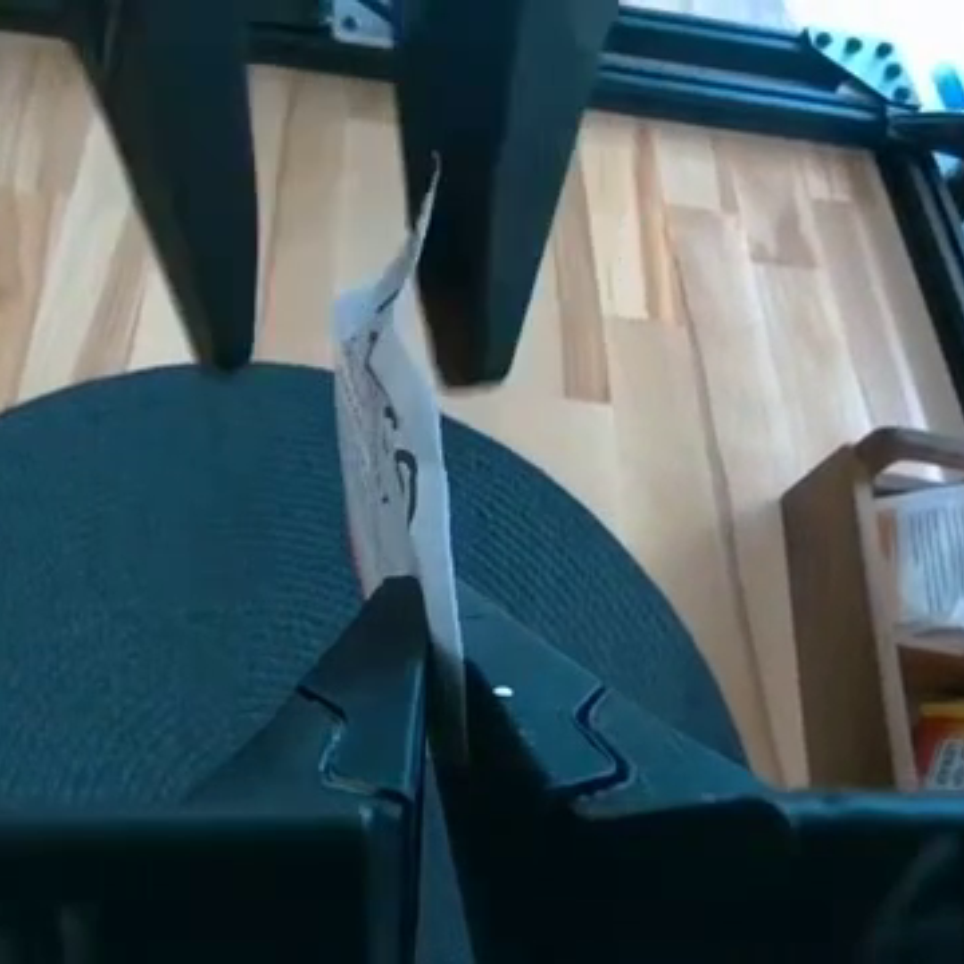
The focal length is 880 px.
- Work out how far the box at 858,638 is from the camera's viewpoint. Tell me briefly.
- The camera sees the box at 858,638 at a depth of 32.7 cm.
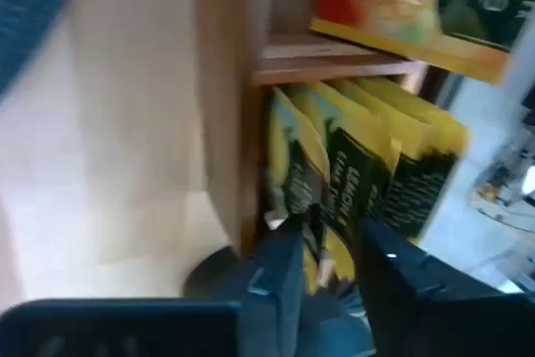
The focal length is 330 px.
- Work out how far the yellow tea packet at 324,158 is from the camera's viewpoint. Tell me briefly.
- The camera sees the yellow tea packet at 324,158 at a depth of 9.7 cm.
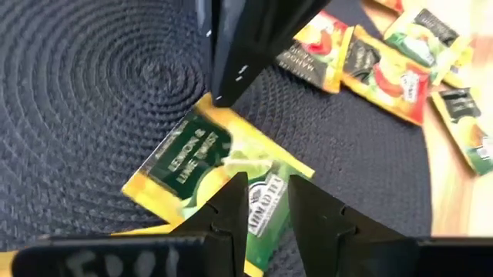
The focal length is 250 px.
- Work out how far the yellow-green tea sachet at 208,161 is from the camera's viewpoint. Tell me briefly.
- The camera sees the yellow-green tea sachet at 208,161 at a depth of 13.1 cm.
